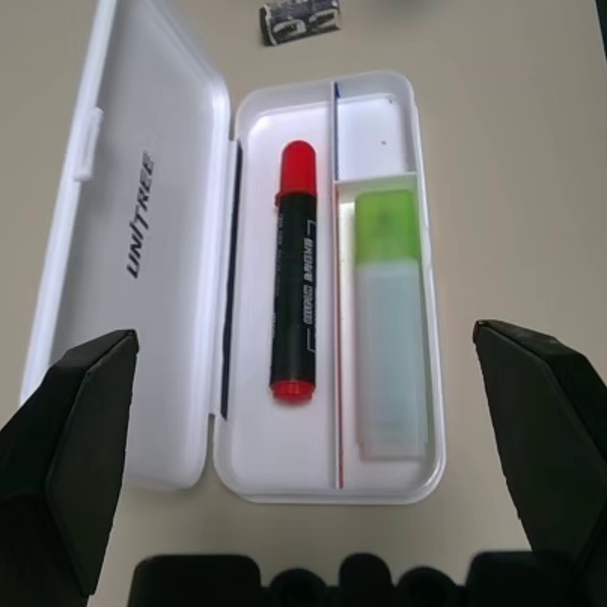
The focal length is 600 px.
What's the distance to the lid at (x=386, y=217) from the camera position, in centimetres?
25.3 centimetres
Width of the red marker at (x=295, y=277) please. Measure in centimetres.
1.7 centimetres
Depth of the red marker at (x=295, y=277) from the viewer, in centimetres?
25.0 centimetres
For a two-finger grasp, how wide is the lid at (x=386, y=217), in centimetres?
2.6 centimetres
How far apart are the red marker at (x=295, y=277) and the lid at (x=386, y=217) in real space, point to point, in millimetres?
47 millimetres
